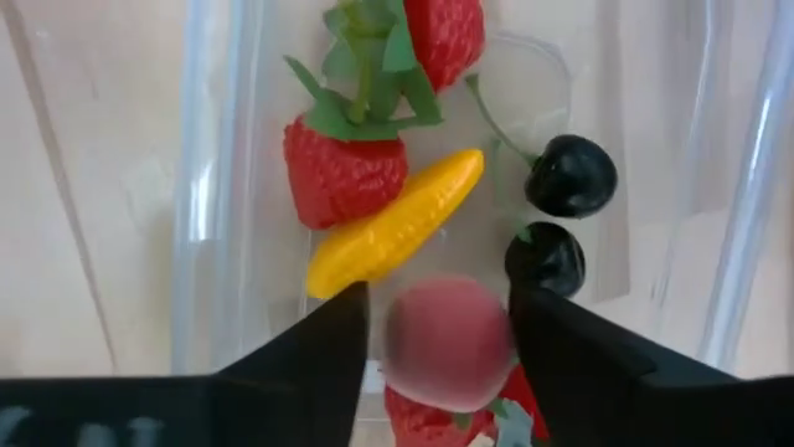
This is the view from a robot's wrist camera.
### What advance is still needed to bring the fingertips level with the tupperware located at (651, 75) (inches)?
approx. 2.0 in

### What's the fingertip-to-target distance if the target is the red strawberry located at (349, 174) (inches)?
approx. 1.6 in

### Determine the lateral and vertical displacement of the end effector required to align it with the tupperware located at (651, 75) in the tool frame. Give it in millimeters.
right 76 mm, up 58 mm

